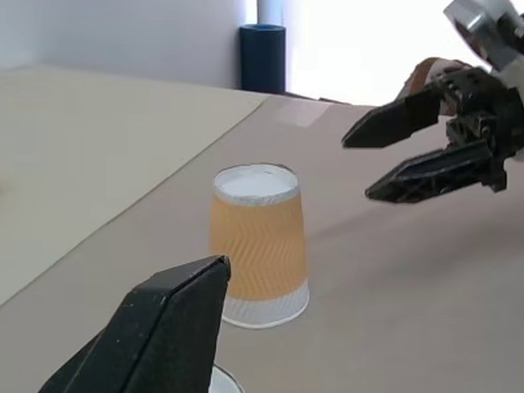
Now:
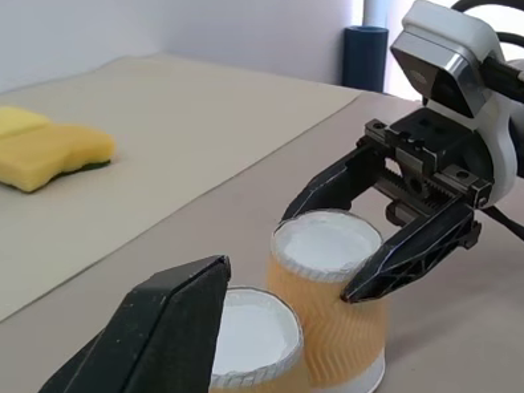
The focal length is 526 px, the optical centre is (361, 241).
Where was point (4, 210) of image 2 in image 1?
out of view
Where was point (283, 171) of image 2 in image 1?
[194, 190]
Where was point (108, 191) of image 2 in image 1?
out of view
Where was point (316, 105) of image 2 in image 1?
[222, 113]
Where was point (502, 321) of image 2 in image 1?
[453, 337]
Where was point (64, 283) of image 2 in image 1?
out of view
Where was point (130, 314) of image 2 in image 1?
on the gripper
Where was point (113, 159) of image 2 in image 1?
out of view
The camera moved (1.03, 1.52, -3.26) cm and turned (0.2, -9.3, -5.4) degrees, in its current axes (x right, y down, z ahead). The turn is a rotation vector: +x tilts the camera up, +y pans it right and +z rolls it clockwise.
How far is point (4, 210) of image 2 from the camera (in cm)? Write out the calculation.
Match in image 1: out of view, so can't triangulate
Depth: about 42.6 cm
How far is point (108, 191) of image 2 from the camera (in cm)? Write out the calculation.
Match in image 1: out of view, so can't triangulate
Depth: about 46.7 cm
